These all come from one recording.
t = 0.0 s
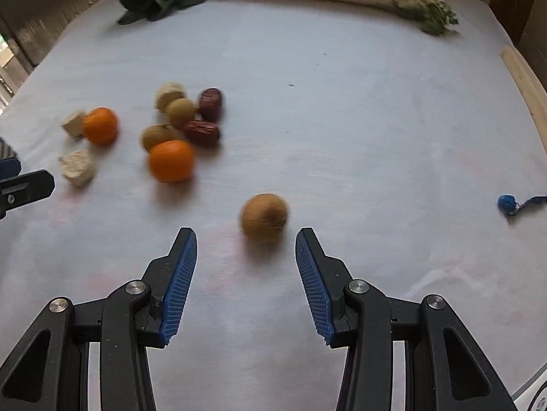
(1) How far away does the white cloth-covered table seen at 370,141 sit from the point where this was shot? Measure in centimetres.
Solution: around 17.6 cm
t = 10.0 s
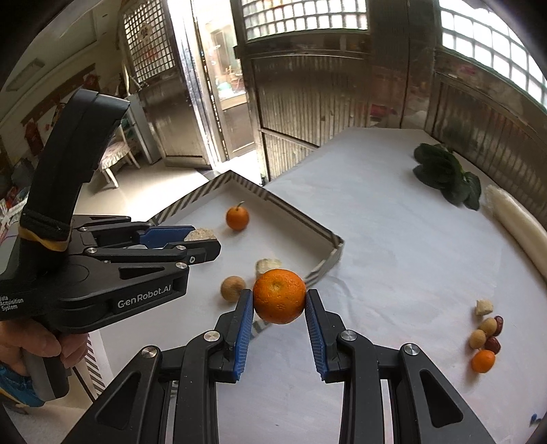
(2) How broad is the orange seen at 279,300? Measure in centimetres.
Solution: around 2.9 cm
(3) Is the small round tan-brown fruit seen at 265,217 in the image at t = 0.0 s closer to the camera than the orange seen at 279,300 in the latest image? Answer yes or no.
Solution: no
